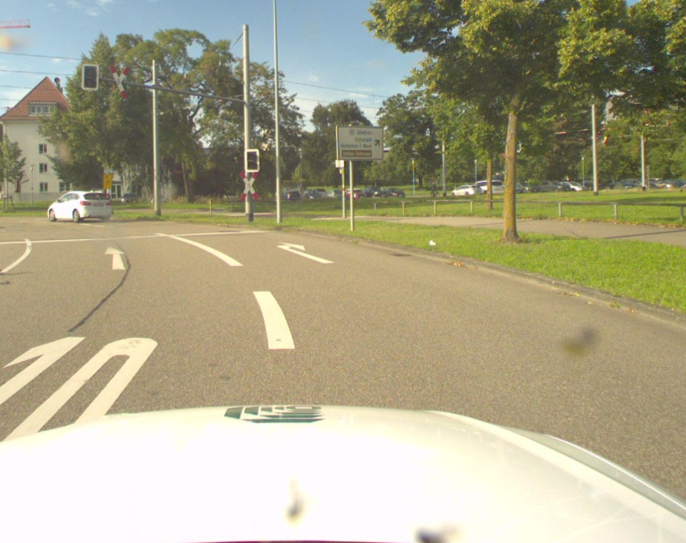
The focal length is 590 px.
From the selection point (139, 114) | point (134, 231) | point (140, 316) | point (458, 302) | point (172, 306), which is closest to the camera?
point (140, 316)

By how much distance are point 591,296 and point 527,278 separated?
1.61m

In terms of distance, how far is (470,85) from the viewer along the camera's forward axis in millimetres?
16043

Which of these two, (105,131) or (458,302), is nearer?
(458,302)

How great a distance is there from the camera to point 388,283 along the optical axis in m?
9.44

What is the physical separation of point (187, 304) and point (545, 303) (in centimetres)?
459

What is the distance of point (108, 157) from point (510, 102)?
27869 mm

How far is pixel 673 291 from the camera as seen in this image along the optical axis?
823cm

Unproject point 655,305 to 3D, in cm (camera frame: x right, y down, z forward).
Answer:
(350, 33, 745)

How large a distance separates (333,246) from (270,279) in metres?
5.63

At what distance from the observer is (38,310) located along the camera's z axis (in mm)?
6986

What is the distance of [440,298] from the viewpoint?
833cm

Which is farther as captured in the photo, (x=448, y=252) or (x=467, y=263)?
(x=448, y=252)

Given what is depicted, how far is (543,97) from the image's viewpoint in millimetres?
15634

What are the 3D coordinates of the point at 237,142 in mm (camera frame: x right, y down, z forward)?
(-9791, -11552, 52057)

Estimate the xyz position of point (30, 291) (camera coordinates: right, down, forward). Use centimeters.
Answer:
(-460, 31, 828)

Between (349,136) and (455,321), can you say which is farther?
(349,136)

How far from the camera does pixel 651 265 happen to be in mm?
10938

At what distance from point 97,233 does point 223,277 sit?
12565 mm

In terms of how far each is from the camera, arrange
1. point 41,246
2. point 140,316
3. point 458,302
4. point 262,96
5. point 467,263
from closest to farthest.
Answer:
point 140,316 → point 458,302 → point 467,263 → point 41,246 → point 262,96

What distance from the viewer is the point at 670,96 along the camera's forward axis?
13410mm

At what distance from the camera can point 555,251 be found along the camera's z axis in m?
13.1

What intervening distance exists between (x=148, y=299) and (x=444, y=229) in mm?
13416
